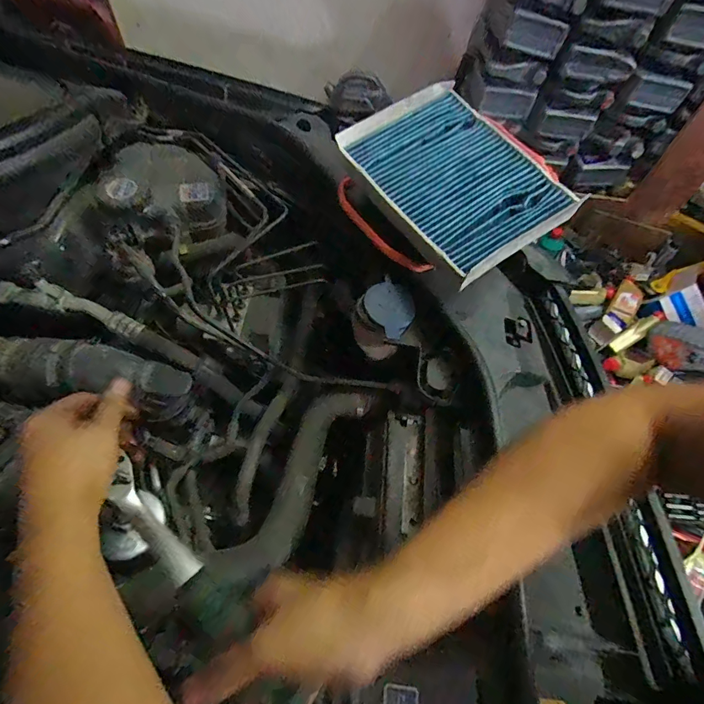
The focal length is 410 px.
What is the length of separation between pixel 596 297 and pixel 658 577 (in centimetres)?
145.0

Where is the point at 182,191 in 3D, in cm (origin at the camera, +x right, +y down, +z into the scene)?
(-24.2, -23.0, 58.2)

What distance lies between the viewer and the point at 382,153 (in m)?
0.528

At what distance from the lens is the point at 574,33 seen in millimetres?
1219

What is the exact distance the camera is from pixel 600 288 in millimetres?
1685

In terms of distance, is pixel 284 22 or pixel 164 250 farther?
pixel 284 22

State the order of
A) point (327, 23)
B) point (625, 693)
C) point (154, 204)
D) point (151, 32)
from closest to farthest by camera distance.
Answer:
point (625, 693) → point (154, 204) → point (327, 23) → point (151, 32)

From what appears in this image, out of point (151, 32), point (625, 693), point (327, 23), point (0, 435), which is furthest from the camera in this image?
point (151, 32)

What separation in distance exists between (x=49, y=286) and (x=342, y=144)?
0.417m

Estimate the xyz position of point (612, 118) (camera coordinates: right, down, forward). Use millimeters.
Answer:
(906, -812, 1418)

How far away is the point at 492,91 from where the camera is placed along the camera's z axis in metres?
1.404

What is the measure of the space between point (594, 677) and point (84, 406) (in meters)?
0.536

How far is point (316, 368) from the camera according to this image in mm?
594

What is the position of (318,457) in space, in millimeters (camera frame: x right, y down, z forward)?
(-46, 144, 556)

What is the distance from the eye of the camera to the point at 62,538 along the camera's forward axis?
0.870ft

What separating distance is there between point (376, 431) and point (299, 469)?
0.373 feet

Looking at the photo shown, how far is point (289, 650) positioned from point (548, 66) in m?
1.643

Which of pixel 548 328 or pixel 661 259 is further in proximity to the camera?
pixel 661 259

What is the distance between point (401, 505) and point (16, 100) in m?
0.784

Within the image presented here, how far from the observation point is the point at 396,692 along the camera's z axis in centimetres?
34.9

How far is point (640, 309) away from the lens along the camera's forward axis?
1605 millimetres

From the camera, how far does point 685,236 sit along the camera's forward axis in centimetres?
170.7

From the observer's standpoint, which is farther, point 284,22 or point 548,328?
point 284,22
